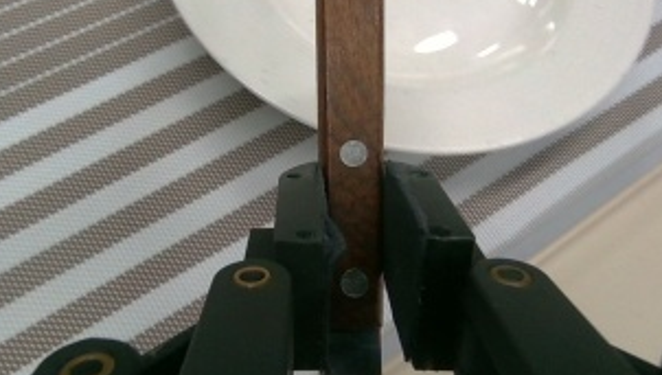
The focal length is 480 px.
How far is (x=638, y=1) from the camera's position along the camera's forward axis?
205 millimetres

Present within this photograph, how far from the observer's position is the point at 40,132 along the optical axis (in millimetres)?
185

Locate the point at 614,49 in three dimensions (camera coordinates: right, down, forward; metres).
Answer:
(0.113, -0.055, 0.197)

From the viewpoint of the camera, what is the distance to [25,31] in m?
0.198

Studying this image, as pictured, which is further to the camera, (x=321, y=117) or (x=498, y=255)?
(x=498, y=255)

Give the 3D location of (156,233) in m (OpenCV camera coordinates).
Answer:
(-0.068, 0.018, 0.180)

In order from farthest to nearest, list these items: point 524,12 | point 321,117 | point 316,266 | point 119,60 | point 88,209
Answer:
point 524,12
point 119,60
point 88,209
point 321,117
point 316,266

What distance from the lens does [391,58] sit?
8.47 inches

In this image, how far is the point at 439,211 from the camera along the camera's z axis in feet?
0.266

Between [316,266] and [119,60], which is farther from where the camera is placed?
[119,60]

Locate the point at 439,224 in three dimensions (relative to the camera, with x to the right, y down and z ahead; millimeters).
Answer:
(17, 6, 77)

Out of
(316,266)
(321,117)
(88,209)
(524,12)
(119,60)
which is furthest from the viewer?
(524,12)

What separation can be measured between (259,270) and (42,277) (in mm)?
140

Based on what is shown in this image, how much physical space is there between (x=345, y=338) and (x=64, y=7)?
0.642ft

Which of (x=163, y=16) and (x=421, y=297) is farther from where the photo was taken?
(x=163, y=16)

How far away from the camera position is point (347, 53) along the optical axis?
96mm

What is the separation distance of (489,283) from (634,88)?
0.215m

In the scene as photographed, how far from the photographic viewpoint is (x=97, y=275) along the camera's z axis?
17.2 cm

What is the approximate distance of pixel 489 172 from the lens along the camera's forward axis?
0.690ft

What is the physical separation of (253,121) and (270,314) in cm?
14.8

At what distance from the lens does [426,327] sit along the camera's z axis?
7.9cm

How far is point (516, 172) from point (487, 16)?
0.251ft

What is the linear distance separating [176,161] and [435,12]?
0.139 m
